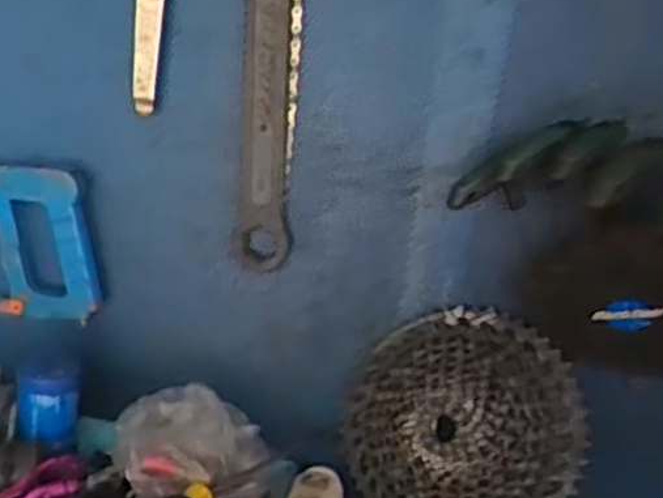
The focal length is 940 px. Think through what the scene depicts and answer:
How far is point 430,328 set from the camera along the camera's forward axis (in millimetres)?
787

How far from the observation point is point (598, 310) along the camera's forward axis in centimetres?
73.4

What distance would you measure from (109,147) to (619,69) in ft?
1.358

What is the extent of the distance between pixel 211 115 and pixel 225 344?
199 mm

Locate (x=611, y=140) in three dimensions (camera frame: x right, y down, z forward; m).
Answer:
(0.182, -0.070, 0.649)

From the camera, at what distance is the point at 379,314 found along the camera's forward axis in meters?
0.804

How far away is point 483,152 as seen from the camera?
77.1cm

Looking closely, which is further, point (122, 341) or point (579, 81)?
point (122, 341)

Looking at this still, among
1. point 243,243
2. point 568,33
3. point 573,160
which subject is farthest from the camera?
point 243,243

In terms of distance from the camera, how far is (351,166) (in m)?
0.783

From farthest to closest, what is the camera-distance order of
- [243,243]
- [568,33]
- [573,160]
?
[243,243]
[568,33]
[573,160]

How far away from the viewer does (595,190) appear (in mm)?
643

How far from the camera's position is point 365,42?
762 mm

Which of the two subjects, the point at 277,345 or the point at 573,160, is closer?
the point at 573,160

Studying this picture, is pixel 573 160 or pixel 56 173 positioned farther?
pixel 56 173

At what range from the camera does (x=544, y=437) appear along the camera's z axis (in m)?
0.731

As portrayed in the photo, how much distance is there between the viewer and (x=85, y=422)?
0.879m

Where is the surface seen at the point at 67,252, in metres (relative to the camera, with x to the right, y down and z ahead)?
(-0.234, 0.003, 0.813)

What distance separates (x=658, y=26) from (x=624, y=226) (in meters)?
0.160

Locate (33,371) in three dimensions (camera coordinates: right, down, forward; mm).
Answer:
(-255, 105, 775)

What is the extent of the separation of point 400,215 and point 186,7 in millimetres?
245

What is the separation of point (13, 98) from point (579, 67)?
1.581 ft

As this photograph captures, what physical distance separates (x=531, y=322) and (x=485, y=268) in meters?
0.055
